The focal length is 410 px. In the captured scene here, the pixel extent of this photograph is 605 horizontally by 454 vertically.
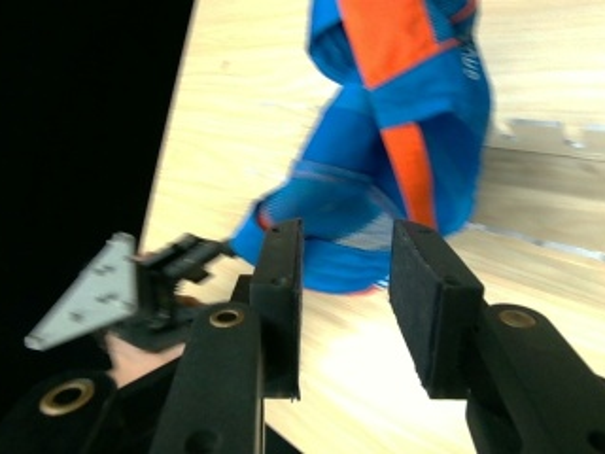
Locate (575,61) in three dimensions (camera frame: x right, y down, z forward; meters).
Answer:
(0.186, -0.113, 0.273)

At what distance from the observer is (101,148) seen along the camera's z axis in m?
1.13

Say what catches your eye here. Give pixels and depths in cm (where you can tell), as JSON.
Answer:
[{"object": "fabric", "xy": [403, 93]}, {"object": "rack", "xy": [573, 178], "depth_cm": 26.8}]

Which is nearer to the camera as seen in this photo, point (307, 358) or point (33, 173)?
point (307, 358)

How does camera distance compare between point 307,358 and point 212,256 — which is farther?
point 307,358

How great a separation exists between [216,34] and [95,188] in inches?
30.31

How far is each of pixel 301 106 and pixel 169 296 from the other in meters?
0.24

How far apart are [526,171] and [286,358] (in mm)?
275

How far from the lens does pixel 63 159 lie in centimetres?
107.6

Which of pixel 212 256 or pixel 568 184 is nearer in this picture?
pixel 568 184

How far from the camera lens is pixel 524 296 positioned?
28.3 cm

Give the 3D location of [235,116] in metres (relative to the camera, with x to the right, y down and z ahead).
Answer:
(-0.083, -0.138, 0.516)

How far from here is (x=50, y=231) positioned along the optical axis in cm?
111.3

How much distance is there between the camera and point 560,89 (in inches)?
10.95

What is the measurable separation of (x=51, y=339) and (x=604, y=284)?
0.35 m

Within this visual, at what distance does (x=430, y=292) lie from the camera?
0.250 feet

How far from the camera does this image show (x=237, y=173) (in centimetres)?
50.5

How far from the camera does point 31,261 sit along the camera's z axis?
1.10 m
